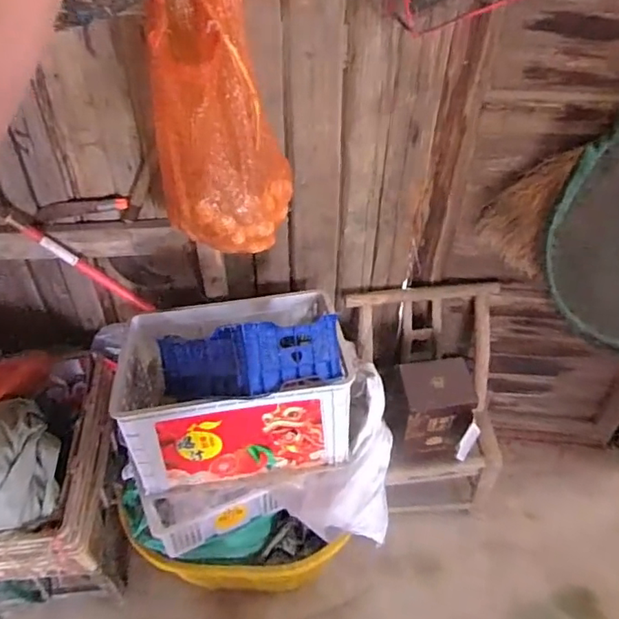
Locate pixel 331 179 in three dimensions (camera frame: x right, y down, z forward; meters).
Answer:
(0.050, -0.290, 1.196)

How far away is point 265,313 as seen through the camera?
1.308 meters

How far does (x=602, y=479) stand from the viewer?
70.33 inches

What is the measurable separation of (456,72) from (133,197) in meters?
0.720

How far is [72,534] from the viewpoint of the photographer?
41.55 inches

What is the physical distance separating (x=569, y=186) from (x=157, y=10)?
81.1cm

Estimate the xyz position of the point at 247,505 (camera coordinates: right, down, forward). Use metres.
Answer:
(-0.136, 0.429, 1.185)

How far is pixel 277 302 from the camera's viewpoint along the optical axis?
51.28 inches

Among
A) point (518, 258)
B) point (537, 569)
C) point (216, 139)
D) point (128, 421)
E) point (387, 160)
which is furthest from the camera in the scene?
point (537, 569)

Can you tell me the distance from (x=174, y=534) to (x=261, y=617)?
0.508 meters

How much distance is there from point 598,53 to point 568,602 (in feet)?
4.510

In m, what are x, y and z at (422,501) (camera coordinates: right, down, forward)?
(0.337, 0.573, 1.614)

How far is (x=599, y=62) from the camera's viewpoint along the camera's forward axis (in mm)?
1047

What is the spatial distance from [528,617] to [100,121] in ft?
5.385

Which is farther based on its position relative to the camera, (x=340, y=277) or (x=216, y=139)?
(x=340, y=277)

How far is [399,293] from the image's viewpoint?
1417 millimetres

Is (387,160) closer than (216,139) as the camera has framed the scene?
No

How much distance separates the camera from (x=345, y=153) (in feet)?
3.785

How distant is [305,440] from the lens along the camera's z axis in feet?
3.771

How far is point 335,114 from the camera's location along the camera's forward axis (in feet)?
3.599

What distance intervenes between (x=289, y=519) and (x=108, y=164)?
905mm

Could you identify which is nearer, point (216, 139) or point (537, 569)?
point (216, 139)

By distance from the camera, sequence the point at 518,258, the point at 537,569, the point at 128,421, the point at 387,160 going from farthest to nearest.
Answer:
the point at 537,569
the point at 518,258
the point at 387,160
the point at 128,421
